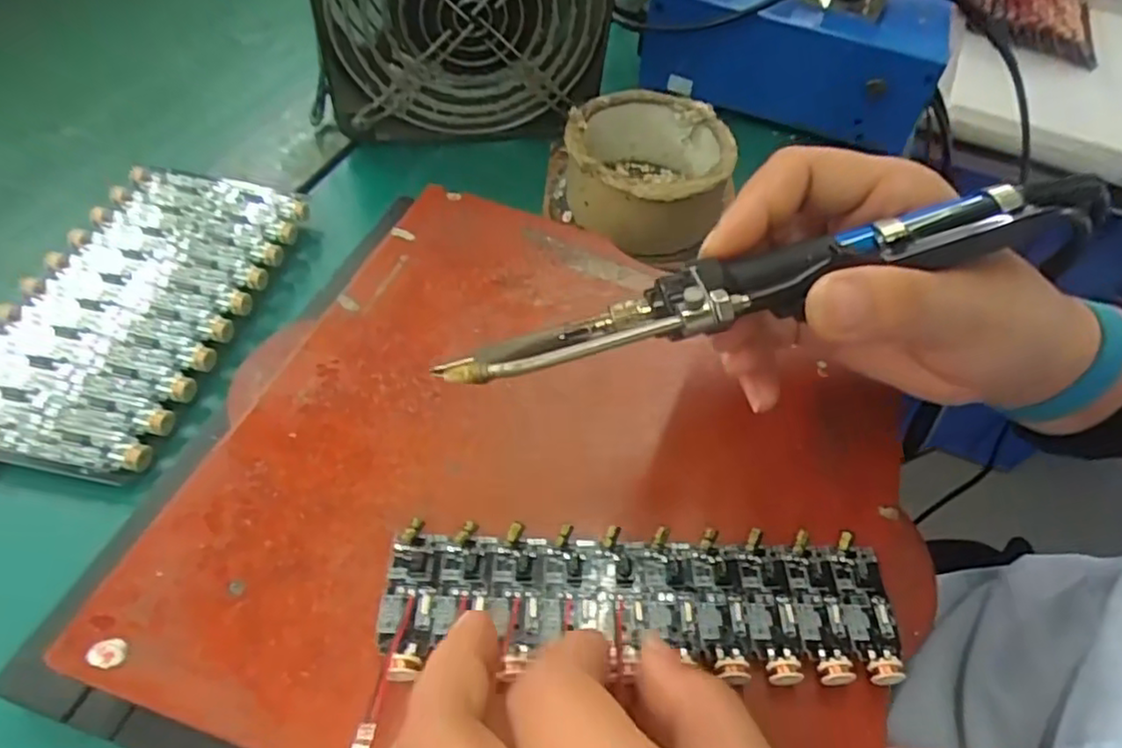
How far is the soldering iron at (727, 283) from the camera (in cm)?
20.2
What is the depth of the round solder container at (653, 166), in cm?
36.8
